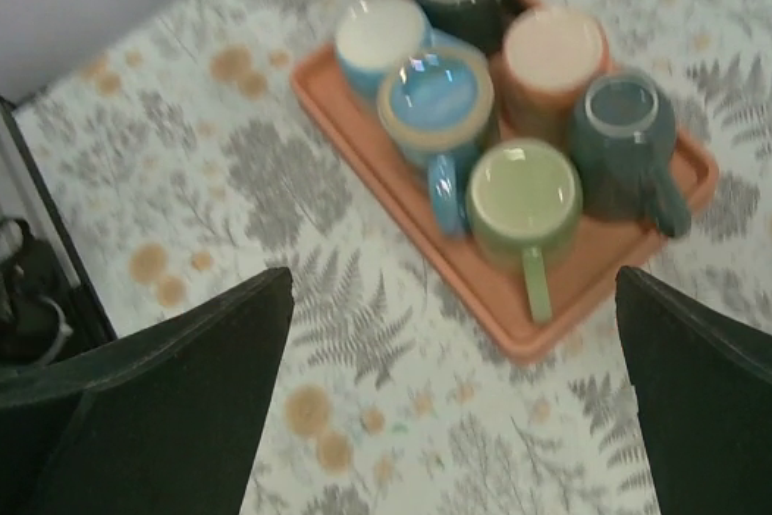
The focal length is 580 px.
Q1. If the light blue mug located at [438, 100] were shoved straight away from the dark grey mug located at [624, 129], which way would it slide in the camera's view, right or left?
A1. left

Q2. Where would you grab the dark grey mug located at [624, 129], its right or left side, to pull it out toward the nearest side edge of the image?
A2. right

